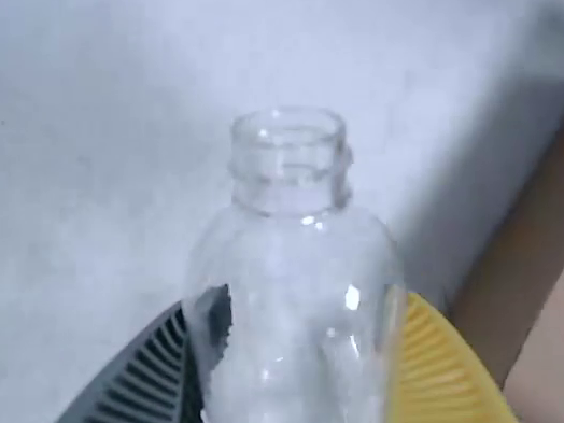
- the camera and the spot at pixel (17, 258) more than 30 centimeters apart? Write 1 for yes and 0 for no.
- 0
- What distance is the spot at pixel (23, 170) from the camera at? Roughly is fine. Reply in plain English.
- The depth is 18 centimeters.
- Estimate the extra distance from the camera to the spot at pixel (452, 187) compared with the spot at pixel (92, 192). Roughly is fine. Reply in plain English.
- The spot at pixel (452, 187) is farther by 3 centimeters.
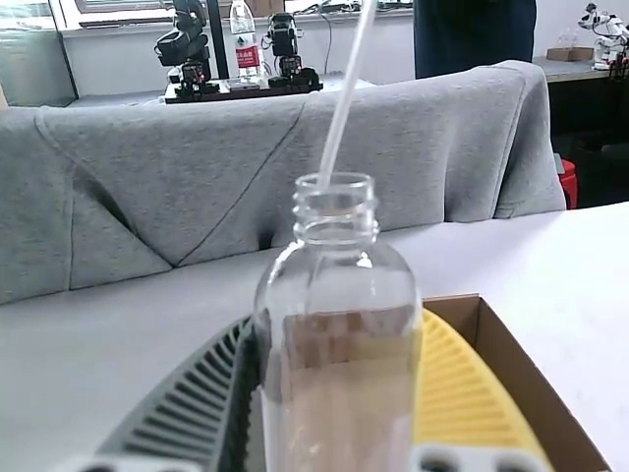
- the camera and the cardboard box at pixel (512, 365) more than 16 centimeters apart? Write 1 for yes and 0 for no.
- 1
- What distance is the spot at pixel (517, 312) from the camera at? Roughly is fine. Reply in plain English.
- The depth is 38 centimeters.
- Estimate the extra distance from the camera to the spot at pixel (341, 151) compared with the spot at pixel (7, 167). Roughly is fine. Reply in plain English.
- The spot at pixel (341, 151) is farther by 7 centimeters.
